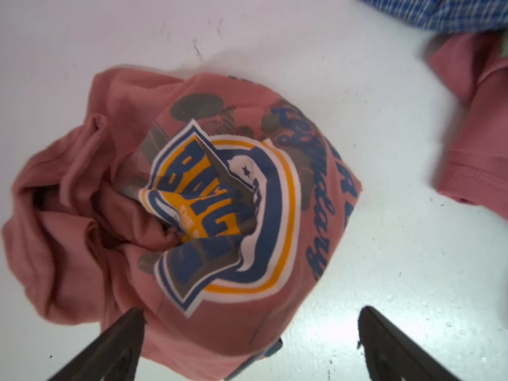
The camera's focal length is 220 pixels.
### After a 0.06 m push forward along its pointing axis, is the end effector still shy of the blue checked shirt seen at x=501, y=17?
yes

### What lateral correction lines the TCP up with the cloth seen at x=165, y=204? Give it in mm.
left 51 mm

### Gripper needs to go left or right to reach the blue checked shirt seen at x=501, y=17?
right

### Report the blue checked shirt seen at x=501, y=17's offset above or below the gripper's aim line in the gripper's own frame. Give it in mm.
up 116 mm

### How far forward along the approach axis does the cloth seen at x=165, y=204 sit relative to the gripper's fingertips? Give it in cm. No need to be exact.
6 cm

